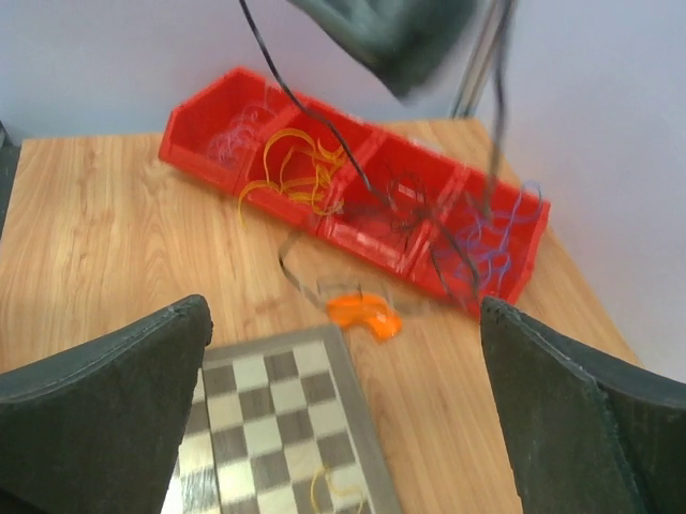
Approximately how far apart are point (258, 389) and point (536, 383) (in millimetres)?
376

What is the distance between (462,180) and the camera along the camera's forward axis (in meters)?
0.586

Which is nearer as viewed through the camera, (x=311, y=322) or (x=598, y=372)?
(x=598, y=372)

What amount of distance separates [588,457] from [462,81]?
2.651 feet

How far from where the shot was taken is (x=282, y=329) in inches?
20.15

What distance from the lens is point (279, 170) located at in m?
0.624

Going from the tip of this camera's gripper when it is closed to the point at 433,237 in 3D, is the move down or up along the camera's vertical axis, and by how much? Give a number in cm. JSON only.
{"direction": "up", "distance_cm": 4.0}

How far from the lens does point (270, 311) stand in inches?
20.62

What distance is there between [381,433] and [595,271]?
0.359 m

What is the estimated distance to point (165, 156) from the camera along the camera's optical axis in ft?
1.993

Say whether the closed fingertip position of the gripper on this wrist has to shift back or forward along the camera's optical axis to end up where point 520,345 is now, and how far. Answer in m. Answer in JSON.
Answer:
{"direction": "back", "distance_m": 0.039}

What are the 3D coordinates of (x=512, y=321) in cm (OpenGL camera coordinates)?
(4.4, -1.7, -11.8)

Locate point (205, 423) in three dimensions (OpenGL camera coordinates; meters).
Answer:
(-0.123, -0.149, -0.417)

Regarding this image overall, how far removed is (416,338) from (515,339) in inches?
16.37

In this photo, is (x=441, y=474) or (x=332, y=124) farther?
(x=332, y=124)

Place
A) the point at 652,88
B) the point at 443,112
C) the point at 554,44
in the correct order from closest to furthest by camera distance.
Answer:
1. the point at 652,88
2. the point at 554,44
3. the point at 443,112

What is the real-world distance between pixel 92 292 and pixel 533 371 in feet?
1.700

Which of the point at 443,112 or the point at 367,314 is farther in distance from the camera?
the point at 443,112

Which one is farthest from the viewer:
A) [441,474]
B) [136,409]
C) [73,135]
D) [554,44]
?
[73,135]

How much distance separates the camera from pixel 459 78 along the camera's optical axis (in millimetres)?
785

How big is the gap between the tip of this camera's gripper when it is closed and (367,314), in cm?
37.4

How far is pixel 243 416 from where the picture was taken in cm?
42.5

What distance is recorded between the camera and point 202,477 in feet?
1.280

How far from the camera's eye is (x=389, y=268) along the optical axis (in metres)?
0.541

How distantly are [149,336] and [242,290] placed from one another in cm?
43.4

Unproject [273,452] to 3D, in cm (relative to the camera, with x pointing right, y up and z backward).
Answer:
(-6.0, -17.2, -40.8)

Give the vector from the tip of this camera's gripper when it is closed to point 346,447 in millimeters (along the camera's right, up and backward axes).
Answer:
(3, -156, -270)
